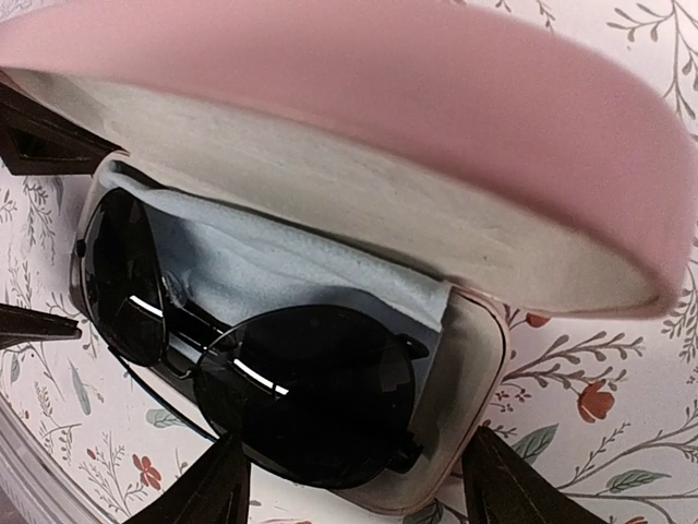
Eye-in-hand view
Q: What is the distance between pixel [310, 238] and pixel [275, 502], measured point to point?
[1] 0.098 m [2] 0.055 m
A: [1] 0.098 m
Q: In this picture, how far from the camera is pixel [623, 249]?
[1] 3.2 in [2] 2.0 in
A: [1] 3.2 in
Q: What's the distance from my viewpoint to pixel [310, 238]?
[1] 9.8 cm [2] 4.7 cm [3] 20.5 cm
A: [1] 9.8 cm
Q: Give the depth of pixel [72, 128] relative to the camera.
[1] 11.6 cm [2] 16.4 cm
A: [1] 11.6 cm
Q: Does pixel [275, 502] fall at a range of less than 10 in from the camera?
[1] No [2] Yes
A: [2] Yes
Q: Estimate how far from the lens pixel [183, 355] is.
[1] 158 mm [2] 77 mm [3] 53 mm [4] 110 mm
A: [4] 110 mm
